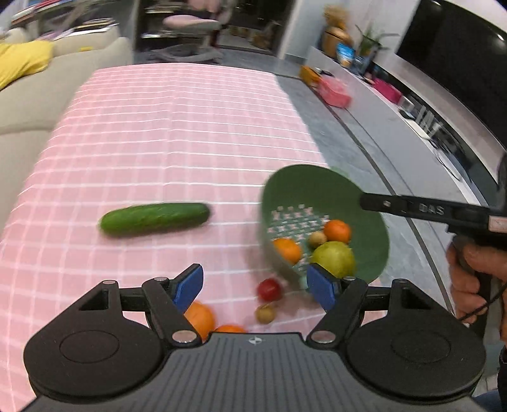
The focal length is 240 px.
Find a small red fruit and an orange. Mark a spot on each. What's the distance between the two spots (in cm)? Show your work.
Small red fruit: at (268, 289), depth ≈ 27.8 cm
Orange: at (287, 248), depth ≈ 30.2 cm
Difference in the image plane ≈ 5.4 cm
Depth difference = 30.2 − 27.8 = 2.4 cm
Total distance = √(difference in the image plane² + depth difference²) = √(5.4² + 2.4²) = 5.9 cm
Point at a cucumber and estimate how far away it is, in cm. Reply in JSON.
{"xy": [143, 219], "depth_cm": 28.2}
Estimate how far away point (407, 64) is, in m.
1.372
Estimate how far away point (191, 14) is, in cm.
161.6
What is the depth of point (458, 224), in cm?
13.5
